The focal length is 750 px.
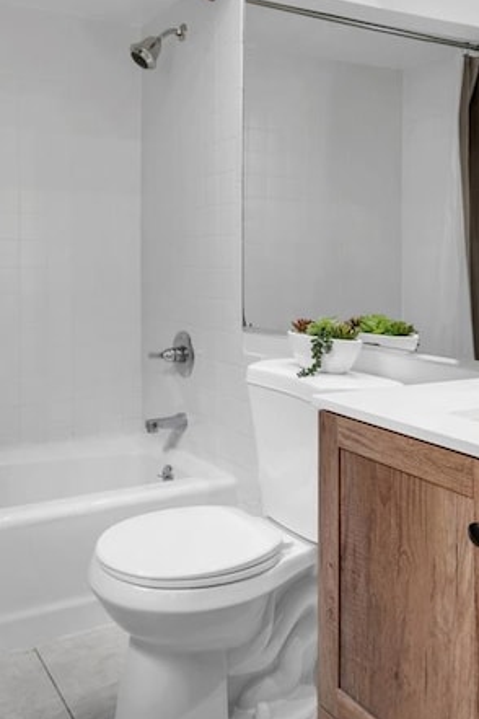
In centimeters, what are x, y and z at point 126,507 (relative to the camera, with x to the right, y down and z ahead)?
(-36, 45, 244)

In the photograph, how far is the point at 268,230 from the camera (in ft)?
7.78

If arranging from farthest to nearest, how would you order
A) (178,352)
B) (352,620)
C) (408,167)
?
(178,352) → (408,167) → (352,620)

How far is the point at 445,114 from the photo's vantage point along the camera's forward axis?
175cm

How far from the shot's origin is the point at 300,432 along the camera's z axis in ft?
6.16

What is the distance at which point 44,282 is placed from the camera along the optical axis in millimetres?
3041

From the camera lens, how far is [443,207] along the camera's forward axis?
5.84ft

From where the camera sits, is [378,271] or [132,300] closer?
[378,271]

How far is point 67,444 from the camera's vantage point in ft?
10.3

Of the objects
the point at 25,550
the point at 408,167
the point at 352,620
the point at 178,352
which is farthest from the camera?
the point at 178,352

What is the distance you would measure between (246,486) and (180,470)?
1.19ft

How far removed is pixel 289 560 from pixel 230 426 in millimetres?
776

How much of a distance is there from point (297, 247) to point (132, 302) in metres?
1.14

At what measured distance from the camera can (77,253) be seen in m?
3.09

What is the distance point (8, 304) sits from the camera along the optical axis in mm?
2972

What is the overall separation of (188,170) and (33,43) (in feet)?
2.89

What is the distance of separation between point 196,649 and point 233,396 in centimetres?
94

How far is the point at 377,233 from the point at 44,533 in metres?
1.34

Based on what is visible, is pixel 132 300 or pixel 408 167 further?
pixel 132 300

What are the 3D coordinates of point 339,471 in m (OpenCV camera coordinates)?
(0.17, 0.19, 1.35)

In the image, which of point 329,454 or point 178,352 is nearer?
point 329,454

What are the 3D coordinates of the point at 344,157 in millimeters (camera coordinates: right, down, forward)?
(302, -588, 2116)

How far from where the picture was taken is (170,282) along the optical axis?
2.95 m
